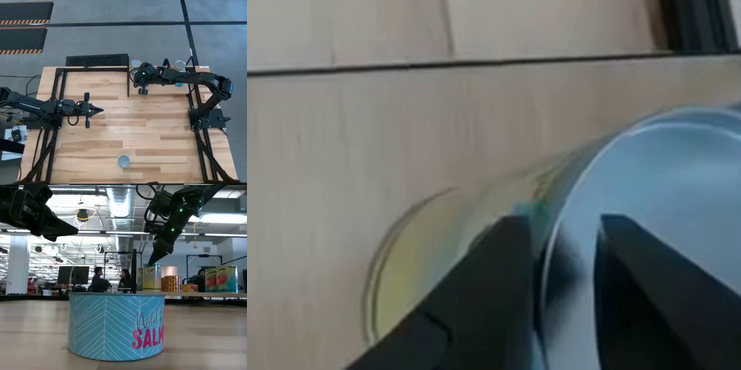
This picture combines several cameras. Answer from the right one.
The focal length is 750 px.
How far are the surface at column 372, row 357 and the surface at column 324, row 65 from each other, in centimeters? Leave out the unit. 18.9
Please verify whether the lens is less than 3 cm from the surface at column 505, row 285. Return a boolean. false
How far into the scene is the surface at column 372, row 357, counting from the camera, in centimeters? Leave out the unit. 6.6
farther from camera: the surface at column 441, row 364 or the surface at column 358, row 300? surface at column 358, row 300
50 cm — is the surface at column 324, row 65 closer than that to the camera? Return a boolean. true
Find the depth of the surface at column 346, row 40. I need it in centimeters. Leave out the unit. 24.6
